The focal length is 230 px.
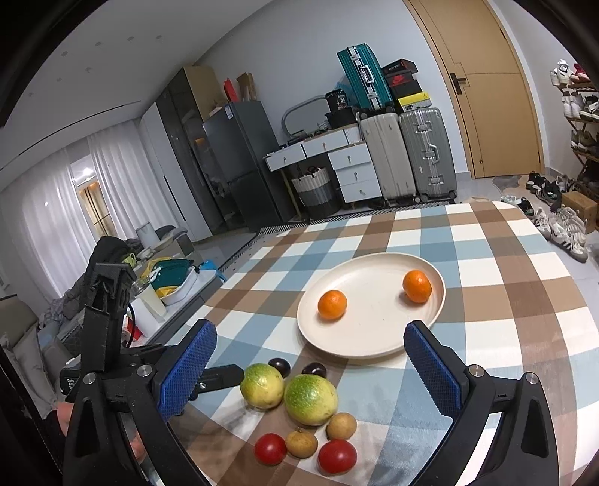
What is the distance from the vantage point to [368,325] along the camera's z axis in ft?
0.889

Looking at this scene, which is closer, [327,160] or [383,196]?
[383,196]

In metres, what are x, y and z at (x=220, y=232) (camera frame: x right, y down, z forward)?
(-1.248, -0.363, 3.014)

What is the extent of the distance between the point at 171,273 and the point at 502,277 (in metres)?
1.014

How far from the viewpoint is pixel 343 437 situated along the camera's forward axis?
0.148 m

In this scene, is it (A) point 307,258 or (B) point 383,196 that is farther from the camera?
(B) point 383,196

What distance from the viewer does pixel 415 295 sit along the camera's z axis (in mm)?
254

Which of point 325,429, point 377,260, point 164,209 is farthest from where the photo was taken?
point 164,209

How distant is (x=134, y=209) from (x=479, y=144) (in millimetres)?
4281

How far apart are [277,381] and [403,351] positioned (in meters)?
0.137

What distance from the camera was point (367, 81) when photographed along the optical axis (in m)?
1.333

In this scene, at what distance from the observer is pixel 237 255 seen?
2.117 m

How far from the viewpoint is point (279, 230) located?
2.285 meters

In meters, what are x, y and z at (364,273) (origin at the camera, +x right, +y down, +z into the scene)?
(0.086, 0.023, 0.359)

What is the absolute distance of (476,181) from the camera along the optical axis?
5.472 feet

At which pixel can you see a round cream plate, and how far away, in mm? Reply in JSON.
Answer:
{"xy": [369, 338], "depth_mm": 251}

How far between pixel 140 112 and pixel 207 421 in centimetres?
396.7

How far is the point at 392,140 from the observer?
4.935 feet
